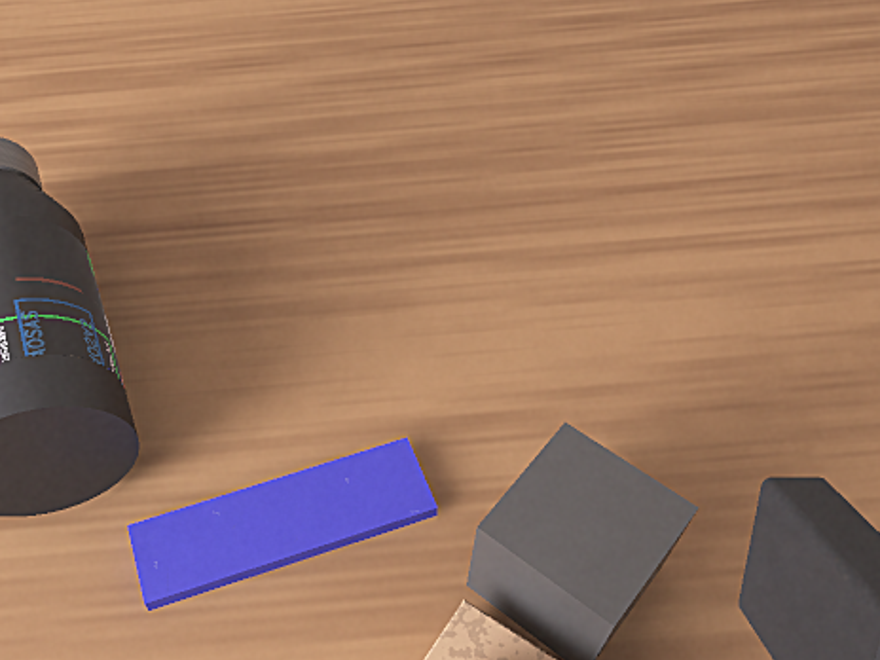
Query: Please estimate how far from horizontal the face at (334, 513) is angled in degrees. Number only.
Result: 0
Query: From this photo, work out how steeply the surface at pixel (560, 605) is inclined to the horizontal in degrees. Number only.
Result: 90
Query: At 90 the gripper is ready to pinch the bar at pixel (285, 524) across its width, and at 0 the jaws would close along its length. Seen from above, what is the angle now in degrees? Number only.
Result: 19
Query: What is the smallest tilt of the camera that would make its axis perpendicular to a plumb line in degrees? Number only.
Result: 53
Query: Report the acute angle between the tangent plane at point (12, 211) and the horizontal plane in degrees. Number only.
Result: 24
